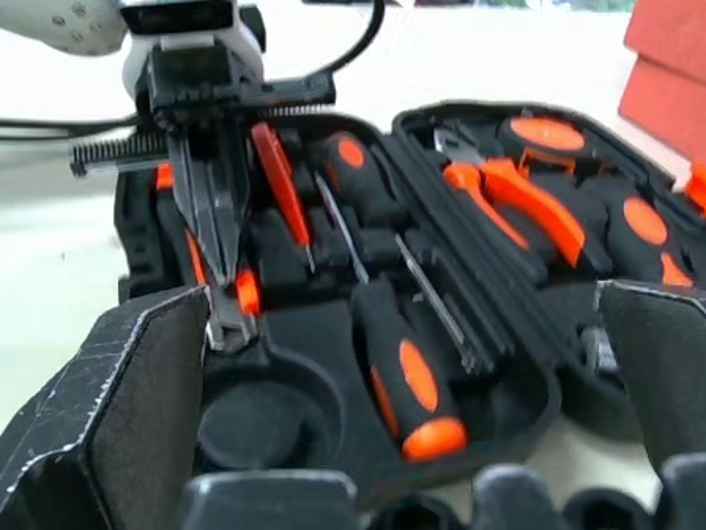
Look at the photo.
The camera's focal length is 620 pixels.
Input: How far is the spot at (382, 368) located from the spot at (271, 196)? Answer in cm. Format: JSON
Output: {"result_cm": 12.0}
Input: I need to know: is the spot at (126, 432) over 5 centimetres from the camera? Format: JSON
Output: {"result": true}
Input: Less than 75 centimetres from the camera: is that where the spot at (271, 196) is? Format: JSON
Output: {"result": true}
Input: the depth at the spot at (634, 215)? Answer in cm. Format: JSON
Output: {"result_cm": 31.5}
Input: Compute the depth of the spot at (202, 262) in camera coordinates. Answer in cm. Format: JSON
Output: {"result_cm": 26.1}
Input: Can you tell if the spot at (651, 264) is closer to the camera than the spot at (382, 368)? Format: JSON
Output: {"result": false}
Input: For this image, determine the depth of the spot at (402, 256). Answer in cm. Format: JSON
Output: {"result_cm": 28.5}
